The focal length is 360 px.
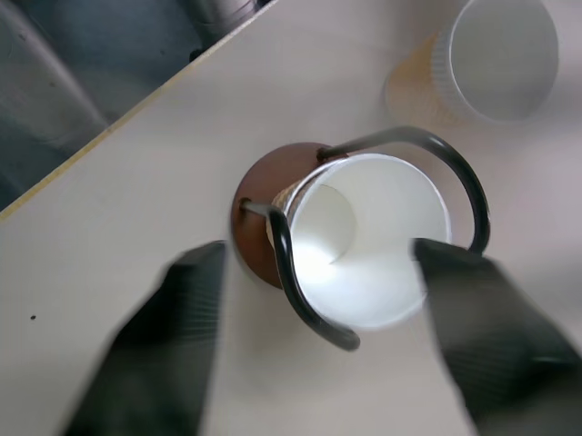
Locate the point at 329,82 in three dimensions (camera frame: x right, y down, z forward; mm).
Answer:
(32, -97, 257)

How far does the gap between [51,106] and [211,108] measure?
257 mm

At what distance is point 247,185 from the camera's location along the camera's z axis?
240 mm

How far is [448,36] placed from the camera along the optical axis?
0.178m

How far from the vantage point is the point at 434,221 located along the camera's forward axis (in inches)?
6.34

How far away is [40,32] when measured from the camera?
0.348 m

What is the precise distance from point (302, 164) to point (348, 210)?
4.6 centimetres

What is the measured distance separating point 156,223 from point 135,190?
0.082ft

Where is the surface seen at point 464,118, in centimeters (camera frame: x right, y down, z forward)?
(9.9, -5.5, 19.7)

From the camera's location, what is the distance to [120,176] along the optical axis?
0.743ft

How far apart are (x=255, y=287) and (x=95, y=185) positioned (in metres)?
0.123

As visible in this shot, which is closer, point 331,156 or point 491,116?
point 491,116

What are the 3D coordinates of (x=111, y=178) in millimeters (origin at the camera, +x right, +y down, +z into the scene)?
(-109, -25, 225)

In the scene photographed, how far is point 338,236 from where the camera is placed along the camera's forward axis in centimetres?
25.3

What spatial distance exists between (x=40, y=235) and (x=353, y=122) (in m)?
0.220

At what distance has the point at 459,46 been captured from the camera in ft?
0.627

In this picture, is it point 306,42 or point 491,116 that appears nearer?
point 491,116

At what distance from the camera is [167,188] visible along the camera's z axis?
0.766ft

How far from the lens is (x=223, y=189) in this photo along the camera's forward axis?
0.242m

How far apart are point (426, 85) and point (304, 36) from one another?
0.316ft
